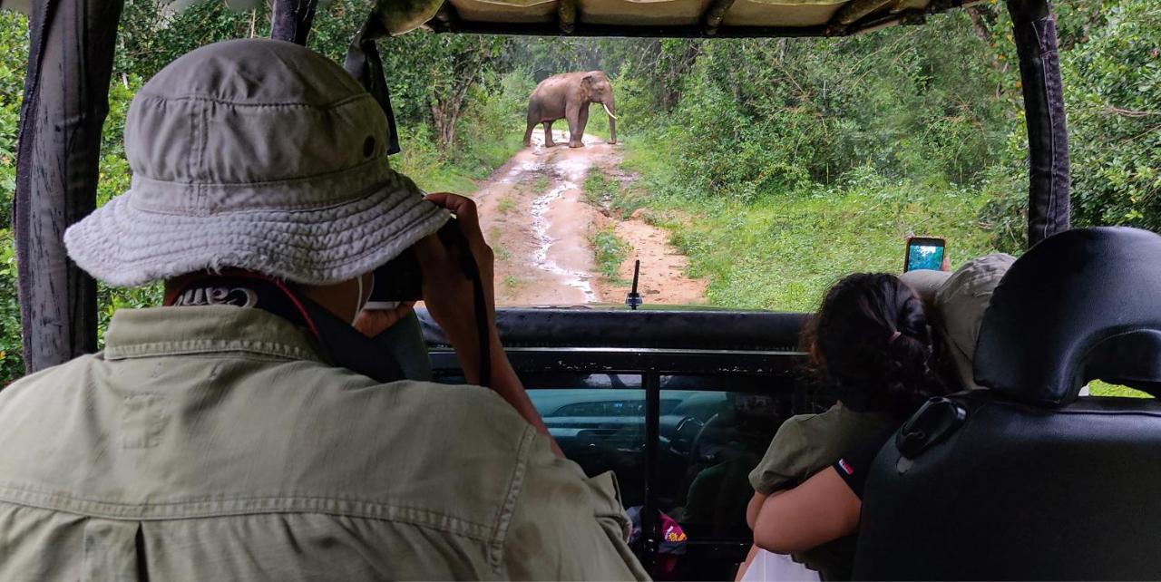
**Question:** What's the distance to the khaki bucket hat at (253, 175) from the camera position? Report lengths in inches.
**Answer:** Estimated at 44.3 inches.

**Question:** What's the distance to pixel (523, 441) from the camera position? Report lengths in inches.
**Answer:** Estimated at 42.2 inches.

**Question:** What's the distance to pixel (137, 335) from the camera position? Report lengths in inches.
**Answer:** Estimated at 43.0 inches.

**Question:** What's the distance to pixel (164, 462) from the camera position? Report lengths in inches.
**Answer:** Estimated at 40.9 inches.

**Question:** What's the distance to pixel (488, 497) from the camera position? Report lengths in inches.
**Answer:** Estimated at 41.1 inches.

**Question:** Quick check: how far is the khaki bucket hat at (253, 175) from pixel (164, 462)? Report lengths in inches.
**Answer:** They're about 10.4 inches apart.

